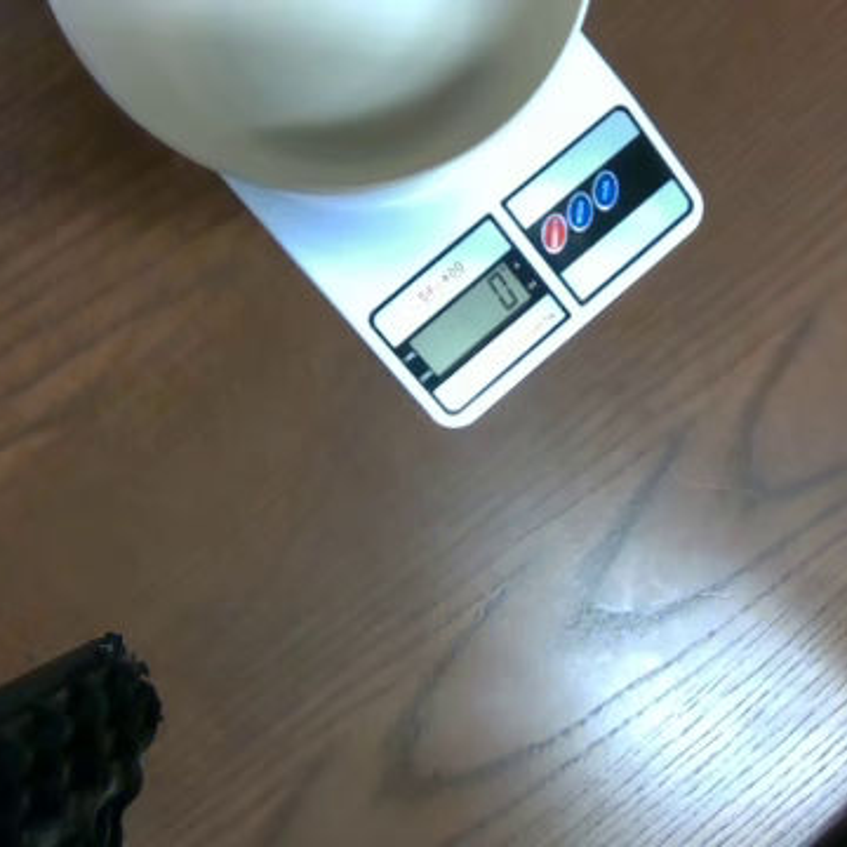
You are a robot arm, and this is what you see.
- estimated depth of the display located at x=495, y=297: 32.2 cm.
- fingertip move to the blue MODE button located at x=605, y=187: Right by 3.8 cm / up by 1.9 cm / forward by 26.4 cm.
- gripper advance to level with the scale located at x=469, y=259: 24.4 cm.
- required lateral move for the scale located at x=469, y=259: Left.
- lateral move to align with the display located at x=495, y=297: Left by 0.9 cm.
